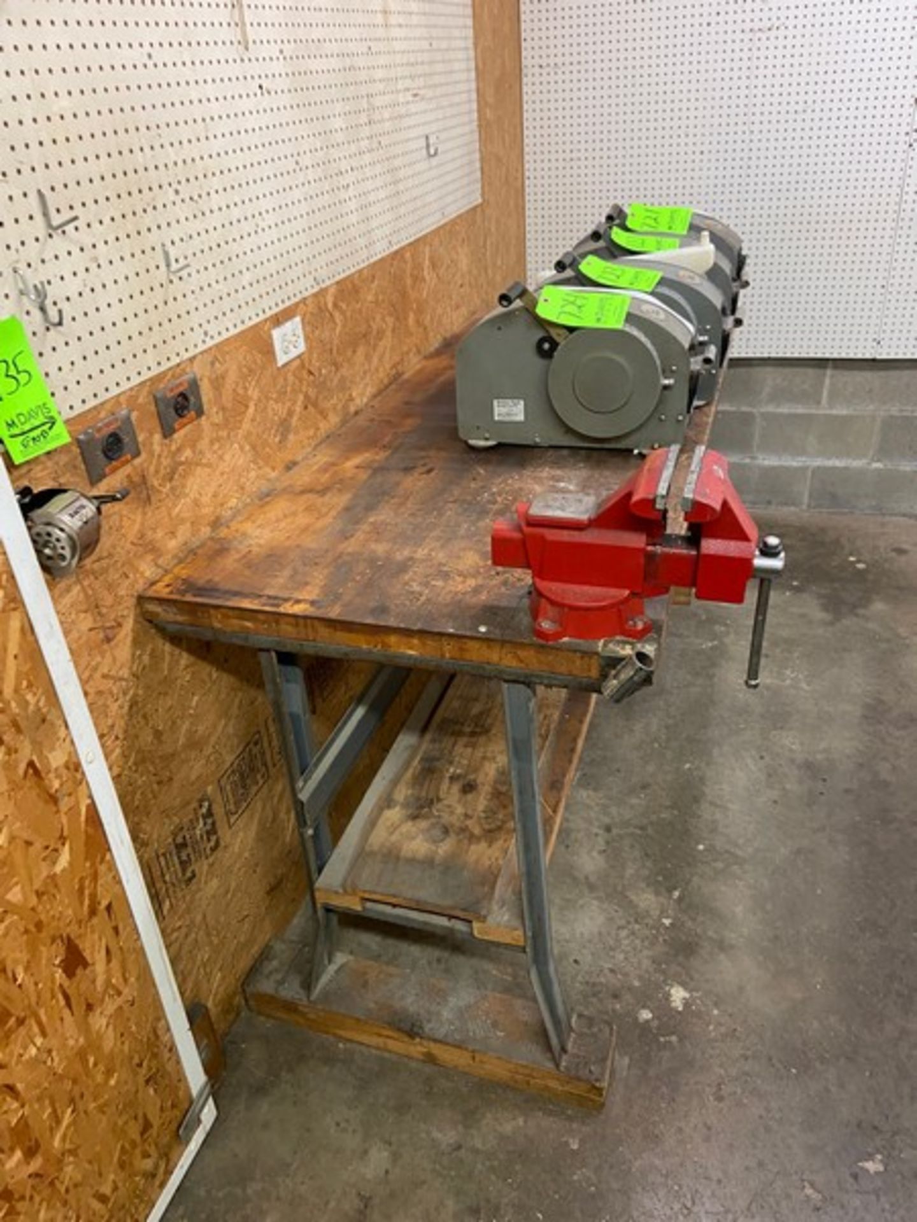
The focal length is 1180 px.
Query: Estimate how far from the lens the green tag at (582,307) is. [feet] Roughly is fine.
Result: 7 ft.
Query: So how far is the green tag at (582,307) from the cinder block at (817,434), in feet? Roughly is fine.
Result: 6 ft.
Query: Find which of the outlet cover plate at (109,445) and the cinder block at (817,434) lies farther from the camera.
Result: The cinder block.
